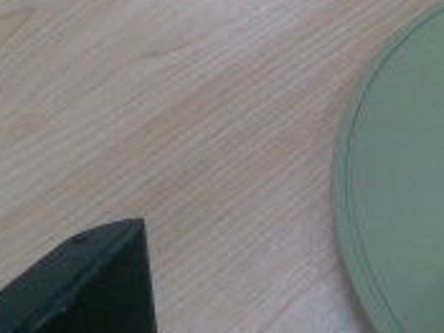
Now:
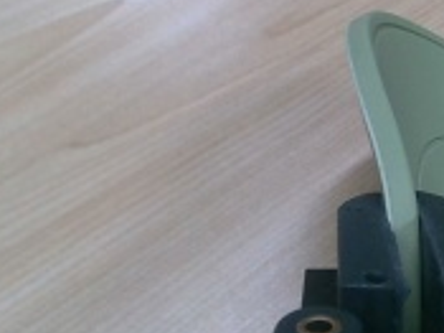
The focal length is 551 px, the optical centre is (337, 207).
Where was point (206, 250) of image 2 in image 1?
[299, 149]
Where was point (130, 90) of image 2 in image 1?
out of view
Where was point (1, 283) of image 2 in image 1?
[87, 194]
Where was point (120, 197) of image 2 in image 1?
[203, 101]
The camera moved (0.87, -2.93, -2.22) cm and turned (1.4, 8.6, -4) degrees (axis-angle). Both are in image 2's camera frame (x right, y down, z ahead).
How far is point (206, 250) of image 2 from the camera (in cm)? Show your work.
In image 1: (299, 149)
Lens distortion: small
With the camera's turn undone = (299, 149) rotated by (-1.4, -8.6, 4) degrees = (218, 156)
Disparity in y = 156 - 250 = -94 px
Pixels from centre = 156 - 207 = -51 px
Depth = (focal length · move down - pixels from centre · move ahead) / disparity = (551 · (-2.93) - (-51) · (-2.22)) / (-94) = (-1614.43 - 113.22) / (-94) = -1727.65 / (-94) = 18.4 cm
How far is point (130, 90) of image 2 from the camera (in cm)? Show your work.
In image 1: out of view, so can't triangulate
Estimated depth ≈ 20.9 cm
